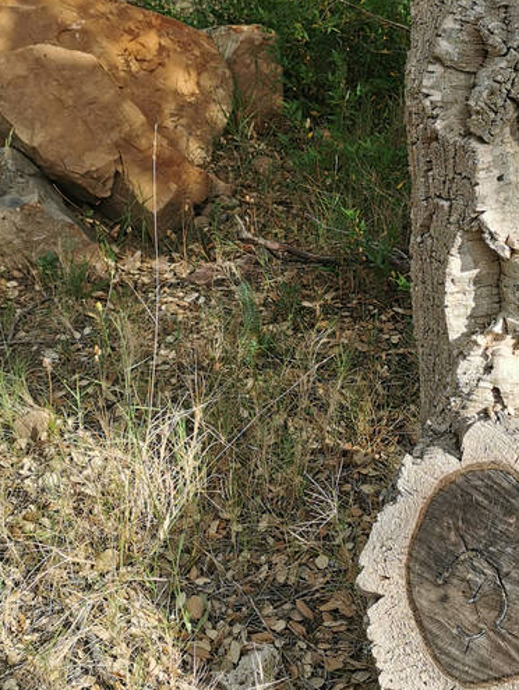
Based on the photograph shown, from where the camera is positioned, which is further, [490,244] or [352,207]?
[352,207]

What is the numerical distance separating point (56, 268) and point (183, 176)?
2.09 feet

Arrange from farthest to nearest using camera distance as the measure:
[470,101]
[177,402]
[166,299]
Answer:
[166,299] → [177,402] → [470,101]

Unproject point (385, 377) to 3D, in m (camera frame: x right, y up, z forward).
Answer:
(0.39, -0.09, 2.84)

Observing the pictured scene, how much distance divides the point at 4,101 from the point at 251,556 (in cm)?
203

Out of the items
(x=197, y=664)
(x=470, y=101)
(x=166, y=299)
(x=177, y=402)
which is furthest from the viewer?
(x=166, y=299)

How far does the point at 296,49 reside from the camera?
13.3ft

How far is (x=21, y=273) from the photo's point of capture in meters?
3.36

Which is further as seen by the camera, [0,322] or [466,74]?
[0,322]

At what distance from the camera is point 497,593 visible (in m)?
1.79

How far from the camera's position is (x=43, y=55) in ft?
11.4

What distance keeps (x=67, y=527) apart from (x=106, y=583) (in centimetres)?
20

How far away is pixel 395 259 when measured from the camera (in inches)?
124

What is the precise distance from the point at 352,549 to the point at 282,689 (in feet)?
1.28

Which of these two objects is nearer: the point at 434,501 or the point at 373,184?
the point at 434,501

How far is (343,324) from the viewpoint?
309 centimetres

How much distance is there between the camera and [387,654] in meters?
1.82

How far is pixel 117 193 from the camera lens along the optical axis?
3.54 m

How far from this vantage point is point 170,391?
9.27ft

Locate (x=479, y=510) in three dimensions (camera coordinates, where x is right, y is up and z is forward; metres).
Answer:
(0.43, -0.32, 1.82)

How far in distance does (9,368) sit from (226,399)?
2.53ft

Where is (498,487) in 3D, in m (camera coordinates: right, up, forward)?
(0.47, -0.27, 1.82)

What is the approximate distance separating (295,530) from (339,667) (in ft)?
1.24
